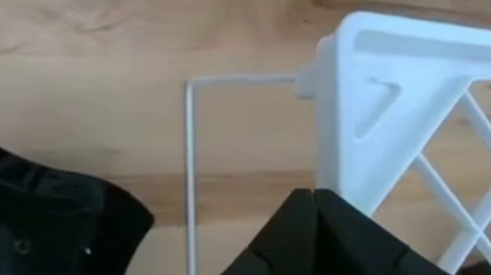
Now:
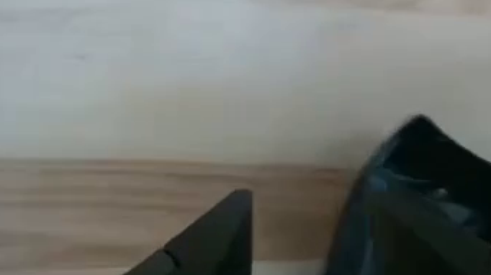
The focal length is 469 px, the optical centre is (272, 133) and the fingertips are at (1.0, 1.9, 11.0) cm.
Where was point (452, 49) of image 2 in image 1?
[54, 82]
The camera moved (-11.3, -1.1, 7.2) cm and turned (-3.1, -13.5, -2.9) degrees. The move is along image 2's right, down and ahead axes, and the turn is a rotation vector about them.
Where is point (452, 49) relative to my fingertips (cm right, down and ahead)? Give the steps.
In image 1: (54, 82)
Lens distortion: small
Corrected for the turn = (54, 82) rotated by (3.1, 13.5, 2.9) degrees = (179, 53)
Disparity in x = 179 − 452 = -273 px
Pixels from centre = 179 − 272 = -93 px
Depth = (focal length × move right − pixels from centre × move ahead) ÷ disparity = (469 × (-11.3) − (-93) × 7.2) ÷ (-273) = (-5299.7 − (-669.6)) ÷ (-273) = -4630.1 ÷ (-273) = 17.0 cm
Right of the camera = (x − centre x) × depth ÷ focal length = (452 − 272) × 17.0 ÷ 469 = 6.5 cm
Down from the camera = (y − centre y) × depth ÷ focal length = (49 − 133) × 17.0 ÷ 469 = -3.0 cm
From the fingertips = (right, down, depth) − fingertips = (6.5, -3.0, 17.0) − (1.0, 1.9, 11.0) = (5.5, -4.9, 6.0) cm
Is that point where the fingertips would close? no
